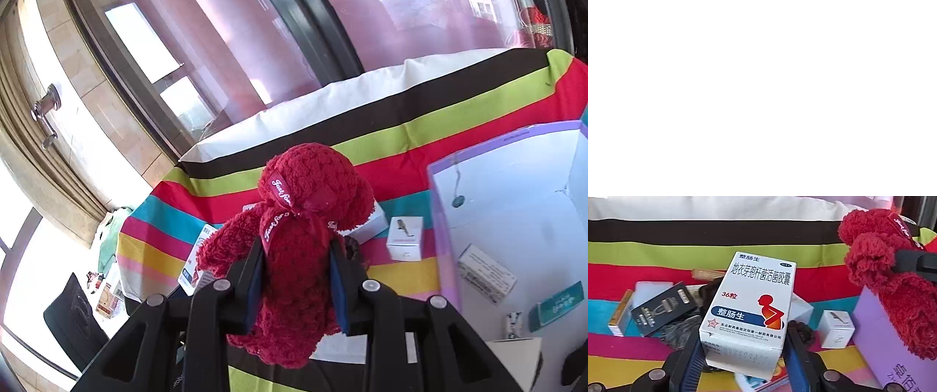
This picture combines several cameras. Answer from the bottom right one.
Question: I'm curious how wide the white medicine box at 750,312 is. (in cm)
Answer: 4.0cm

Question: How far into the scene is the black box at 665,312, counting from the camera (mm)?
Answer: 261mm

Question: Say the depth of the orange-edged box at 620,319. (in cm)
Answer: 26.3cm

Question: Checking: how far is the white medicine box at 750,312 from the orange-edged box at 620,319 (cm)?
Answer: 23.3cm

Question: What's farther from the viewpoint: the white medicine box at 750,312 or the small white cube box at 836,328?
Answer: the small white cube box

